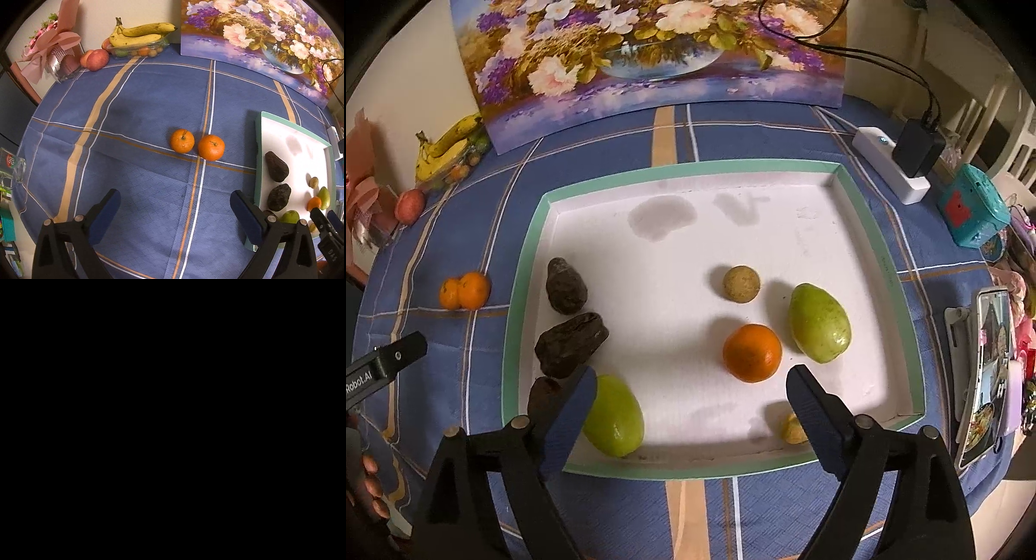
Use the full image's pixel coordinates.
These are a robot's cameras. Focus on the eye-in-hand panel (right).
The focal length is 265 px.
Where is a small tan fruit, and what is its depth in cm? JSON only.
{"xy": [741, 284], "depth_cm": 16.6}
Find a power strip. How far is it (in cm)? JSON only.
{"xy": [892, 170], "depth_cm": 21.5}
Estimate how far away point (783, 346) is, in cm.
17.0
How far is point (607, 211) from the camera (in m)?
0.229
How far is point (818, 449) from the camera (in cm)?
7.3
